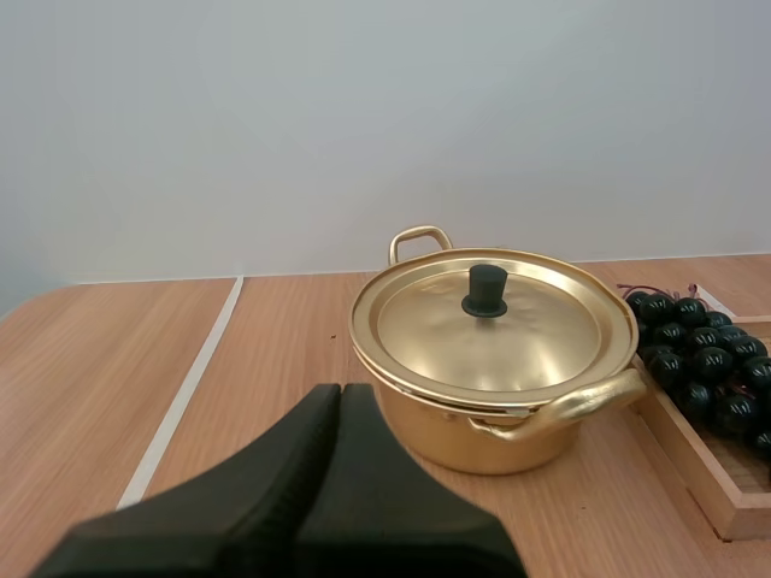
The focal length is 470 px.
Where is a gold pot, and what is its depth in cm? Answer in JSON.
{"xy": [482, 441], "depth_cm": 24.4}
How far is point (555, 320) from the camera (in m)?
0.277
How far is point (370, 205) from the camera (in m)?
0.462
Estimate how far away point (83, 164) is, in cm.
43.3
